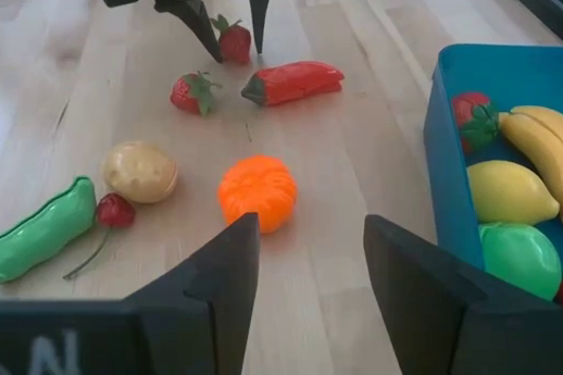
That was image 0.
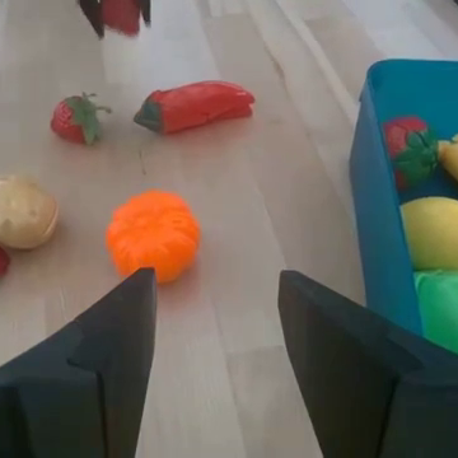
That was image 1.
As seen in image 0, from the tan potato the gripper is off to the right.
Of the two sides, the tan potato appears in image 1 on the left.
